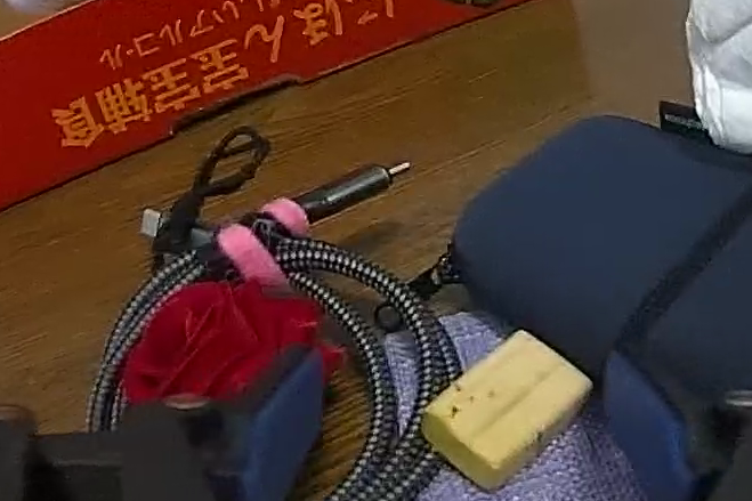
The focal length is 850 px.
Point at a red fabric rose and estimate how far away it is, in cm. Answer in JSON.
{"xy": [212, 337], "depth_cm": 17.8}
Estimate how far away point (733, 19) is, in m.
0.183
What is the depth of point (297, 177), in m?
0.299
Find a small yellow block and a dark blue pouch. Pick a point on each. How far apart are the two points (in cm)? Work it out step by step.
Small yellow block: at (516, 398), depth ≈ 17.0 cm
Dark blue pouch: at (681, 269), depth ≈ 17.2 cm
Offset across the image ≈ 4.3 cm
Depth offset = 17.2 − 17.0 = 0.2 cm
Distance = √(offset across the image² + depth offset²) = √(4.3² + 0.2²) = 4.3 cm
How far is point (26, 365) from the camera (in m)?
0.241
